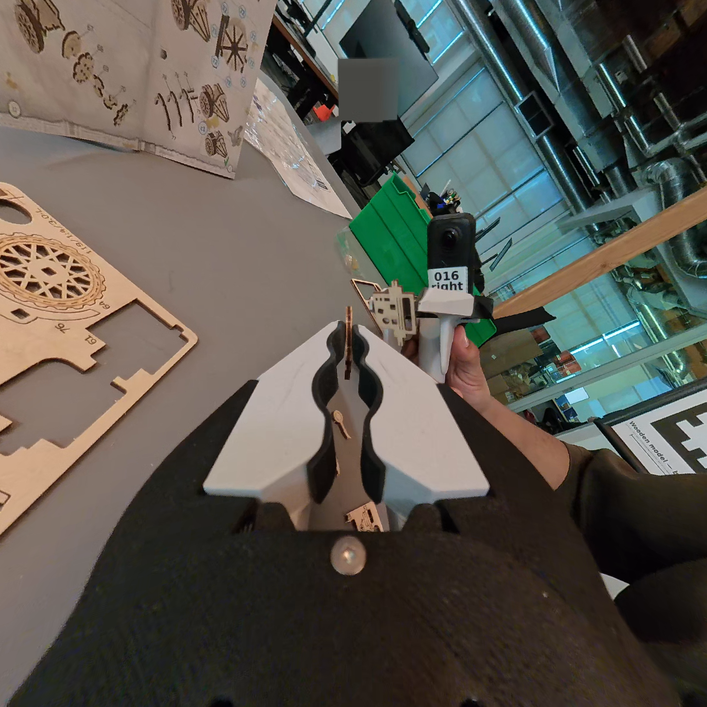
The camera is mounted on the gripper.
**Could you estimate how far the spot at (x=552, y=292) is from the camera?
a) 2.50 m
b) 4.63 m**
a) 2.50 m

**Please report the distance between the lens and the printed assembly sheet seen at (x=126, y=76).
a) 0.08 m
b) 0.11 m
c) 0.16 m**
c) 0.16 m

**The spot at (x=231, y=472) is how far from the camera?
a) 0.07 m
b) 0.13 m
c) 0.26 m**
a) 0.07 m

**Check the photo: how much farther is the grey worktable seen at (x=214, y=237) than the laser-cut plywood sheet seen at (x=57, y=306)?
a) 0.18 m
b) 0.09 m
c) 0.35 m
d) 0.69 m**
b) 0.09 m

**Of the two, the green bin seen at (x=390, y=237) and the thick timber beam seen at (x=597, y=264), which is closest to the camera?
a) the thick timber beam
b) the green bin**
b) the green bin

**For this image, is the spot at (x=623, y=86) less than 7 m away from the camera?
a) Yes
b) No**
a) Yes

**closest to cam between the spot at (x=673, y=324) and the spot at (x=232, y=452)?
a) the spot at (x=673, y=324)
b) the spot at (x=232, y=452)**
b) the spot at (x=232, y=452)

